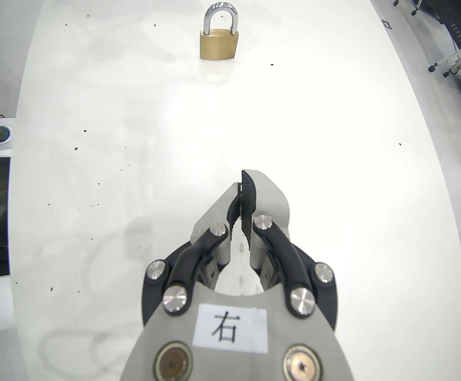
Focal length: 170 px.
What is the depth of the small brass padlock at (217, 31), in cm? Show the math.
Actual size ≈ 4.3 cm
Endpoints: (200, 31), (237, 31)
Size in the image = 237 - 200 = 37 px
Depth = focal length * actual size / size in the image = 170 * 4.3 / 37 = 19.8 cm
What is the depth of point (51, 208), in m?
0.153
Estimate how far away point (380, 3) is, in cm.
186.9
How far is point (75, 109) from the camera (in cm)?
17.6
